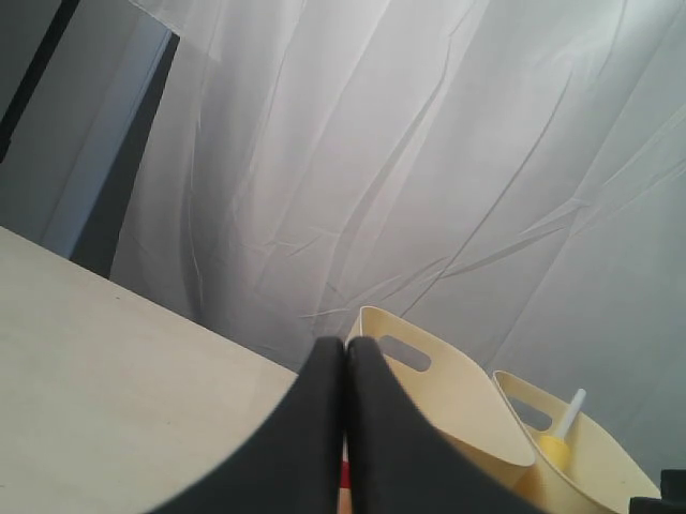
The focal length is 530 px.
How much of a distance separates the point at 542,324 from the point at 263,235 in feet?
1.541

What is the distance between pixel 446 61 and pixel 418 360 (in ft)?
1.410

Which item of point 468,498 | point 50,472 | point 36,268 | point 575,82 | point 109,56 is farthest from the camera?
point 109,56

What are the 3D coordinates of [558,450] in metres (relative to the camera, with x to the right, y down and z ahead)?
(0.275, 0.275, 0.675)

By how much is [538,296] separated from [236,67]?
595 millimetres

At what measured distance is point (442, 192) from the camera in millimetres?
805

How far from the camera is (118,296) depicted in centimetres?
66.9

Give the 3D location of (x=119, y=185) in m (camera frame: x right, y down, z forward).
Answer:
(-0.426, -0.090, 1.018)

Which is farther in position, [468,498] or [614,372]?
[614,372]

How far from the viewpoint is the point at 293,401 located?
0.087 m

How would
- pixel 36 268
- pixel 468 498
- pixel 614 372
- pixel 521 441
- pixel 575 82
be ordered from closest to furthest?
pixel 468 498 < pixel 521 441 < pixel 36 268 < pixel 575 82 < pixel 614 372

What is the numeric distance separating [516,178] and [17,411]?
67.5 cm

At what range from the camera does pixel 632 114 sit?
0.768 meters

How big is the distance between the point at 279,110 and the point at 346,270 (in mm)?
271

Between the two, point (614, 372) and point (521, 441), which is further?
point (614, 372)

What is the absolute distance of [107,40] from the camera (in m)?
0.957

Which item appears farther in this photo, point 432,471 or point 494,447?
point 494,447

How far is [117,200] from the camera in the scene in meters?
1.022

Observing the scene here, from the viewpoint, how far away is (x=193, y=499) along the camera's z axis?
0.197 feet

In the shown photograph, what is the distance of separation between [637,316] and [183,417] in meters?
0.692

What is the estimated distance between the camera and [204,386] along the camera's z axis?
1.915 ft

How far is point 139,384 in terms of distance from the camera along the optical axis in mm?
532

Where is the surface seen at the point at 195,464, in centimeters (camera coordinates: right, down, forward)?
(-12.9, 20.5, 47.1)
